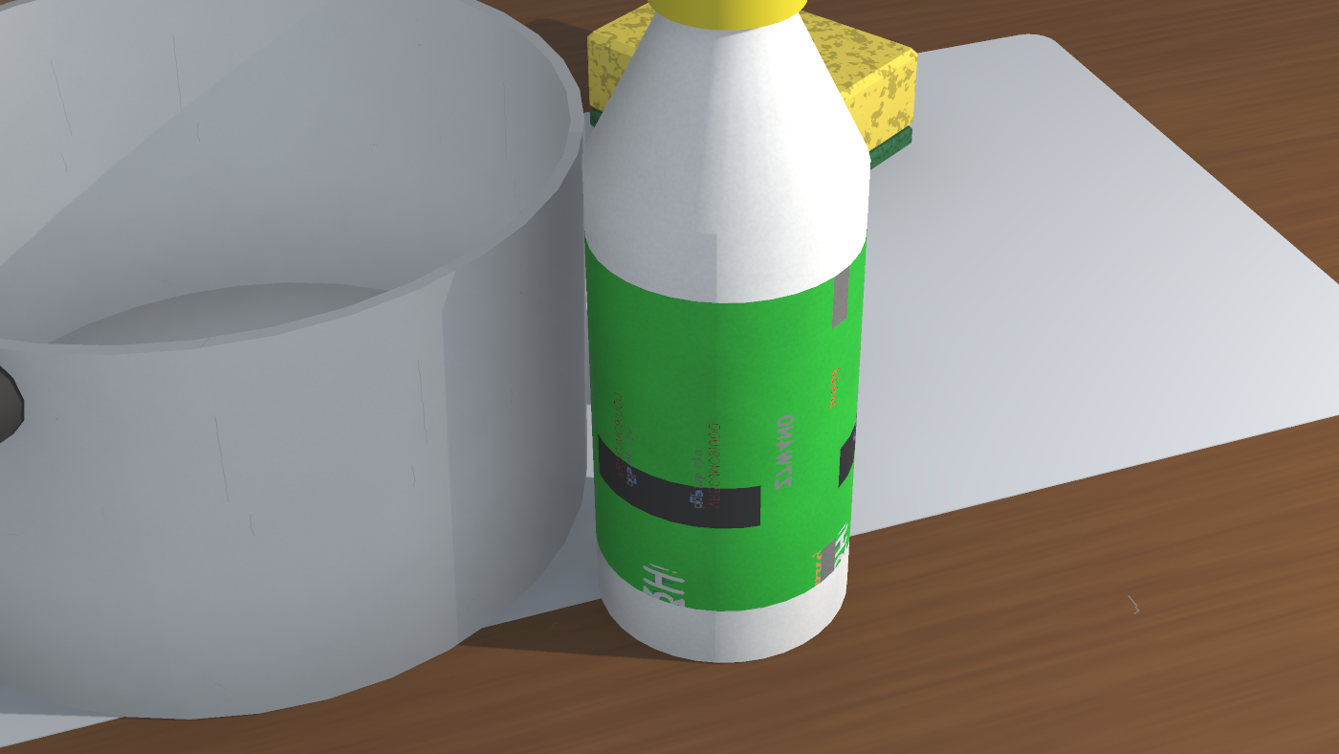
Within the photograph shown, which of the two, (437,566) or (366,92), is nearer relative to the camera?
(437,566)

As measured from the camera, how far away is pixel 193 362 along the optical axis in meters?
0.37

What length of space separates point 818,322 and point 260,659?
0.441 feet

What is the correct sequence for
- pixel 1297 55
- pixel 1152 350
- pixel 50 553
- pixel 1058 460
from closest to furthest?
pixel 50 553 → pixel 1058 460 → pixel 1152 350 → pixel 1297 55

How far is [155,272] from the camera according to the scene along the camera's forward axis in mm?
540

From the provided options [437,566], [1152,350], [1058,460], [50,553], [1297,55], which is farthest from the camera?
[1297,55]

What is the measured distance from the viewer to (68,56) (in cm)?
49.8

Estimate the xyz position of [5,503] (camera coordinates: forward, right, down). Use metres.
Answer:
(0.392, -0.129, 0.025)

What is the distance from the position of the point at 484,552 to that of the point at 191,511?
0.07m

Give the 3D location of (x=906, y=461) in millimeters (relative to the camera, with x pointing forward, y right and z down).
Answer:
(491, 58, 21)

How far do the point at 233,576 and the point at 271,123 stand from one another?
6.46 inches

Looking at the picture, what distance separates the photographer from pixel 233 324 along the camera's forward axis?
1.755 ft

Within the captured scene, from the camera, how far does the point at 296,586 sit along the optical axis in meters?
0.41

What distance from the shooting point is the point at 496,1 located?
2.314ft

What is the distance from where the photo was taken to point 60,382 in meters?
0.37

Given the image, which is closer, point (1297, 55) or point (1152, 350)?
point (1152, 350)

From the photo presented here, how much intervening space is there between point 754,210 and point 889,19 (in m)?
0.34

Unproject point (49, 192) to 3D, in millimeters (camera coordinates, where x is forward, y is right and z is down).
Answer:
(511, -157, -47)

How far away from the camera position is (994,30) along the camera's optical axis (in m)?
0.68

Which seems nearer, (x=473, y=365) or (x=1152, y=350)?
(x=473, y=365)

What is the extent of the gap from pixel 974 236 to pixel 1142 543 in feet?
0.45

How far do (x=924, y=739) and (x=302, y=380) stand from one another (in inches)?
5.80

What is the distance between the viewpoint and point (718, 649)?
0.43 metres
